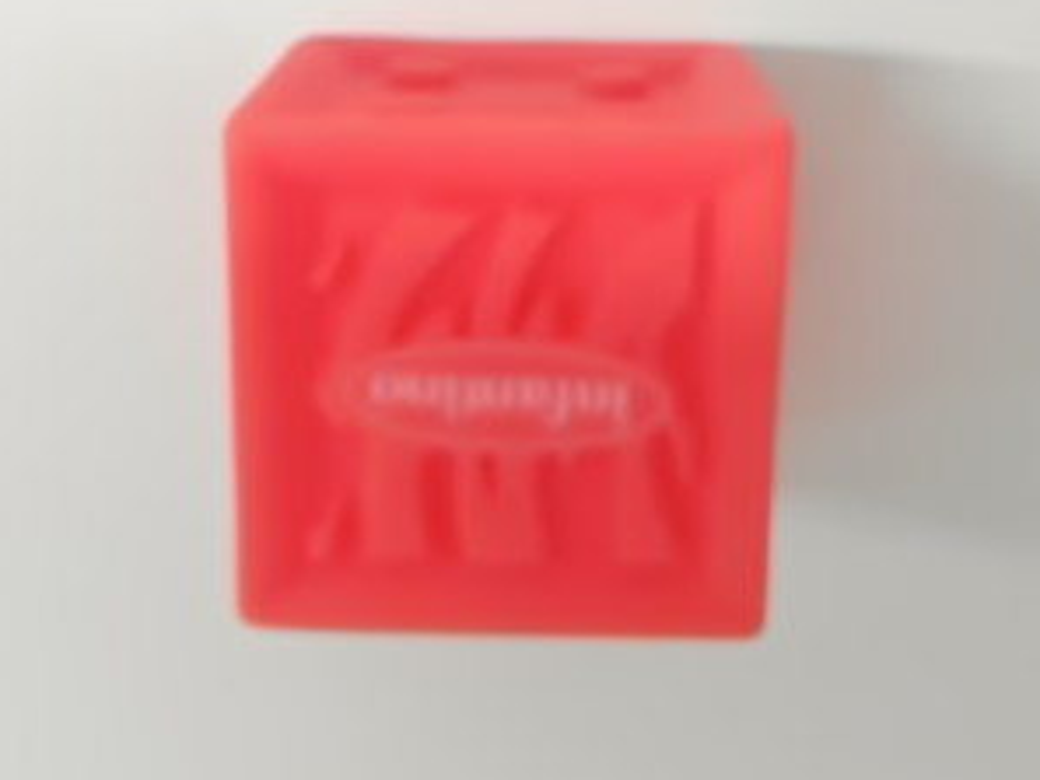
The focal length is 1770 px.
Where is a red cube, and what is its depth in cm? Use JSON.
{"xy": [509, 250], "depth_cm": 17.0}
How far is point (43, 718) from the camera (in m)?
0.242
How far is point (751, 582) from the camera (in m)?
0.178
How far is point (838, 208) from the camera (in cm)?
22.1
